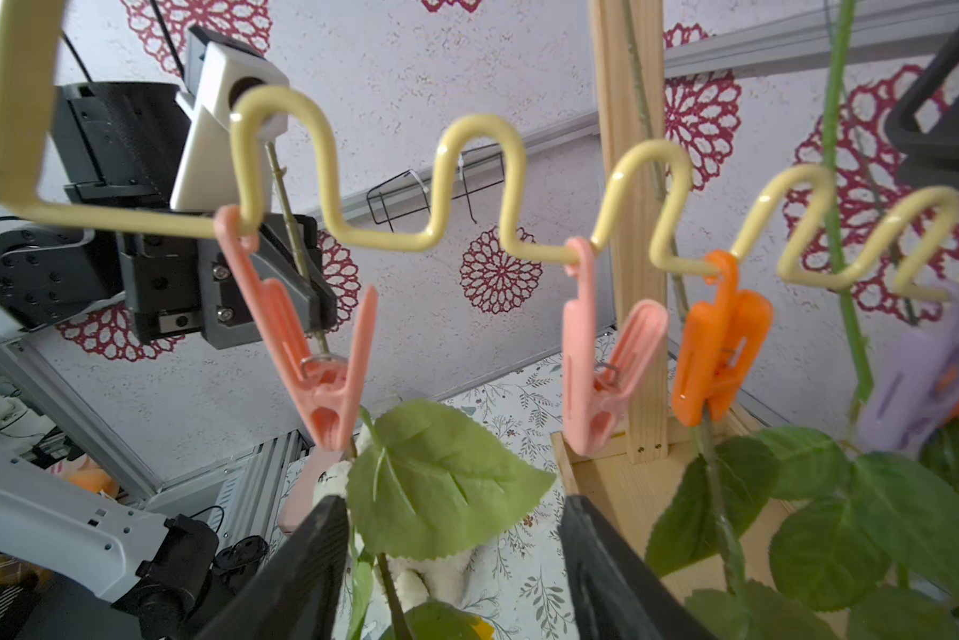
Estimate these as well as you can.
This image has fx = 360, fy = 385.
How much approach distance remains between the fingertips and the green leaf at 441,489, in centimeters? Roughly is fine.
4 cm forward.
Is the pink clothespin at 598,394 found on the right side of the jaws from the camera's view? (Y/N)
Y
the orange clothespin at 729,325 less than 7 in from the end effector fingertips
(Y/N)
Y
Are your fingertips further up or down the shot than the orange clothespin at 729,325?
The fingertips are further down in the shot.
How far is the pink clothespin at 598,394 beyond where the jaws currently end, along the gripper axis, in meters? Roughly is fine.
0.04 m more.
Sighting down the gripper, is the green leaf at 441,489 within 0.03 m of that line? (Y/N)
N
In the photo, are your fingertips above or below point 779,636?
In the photo, the fingertips are above point 779,636.
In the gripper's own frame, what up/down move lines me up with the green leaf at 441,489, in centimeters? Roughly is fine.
Go 4 cm down.
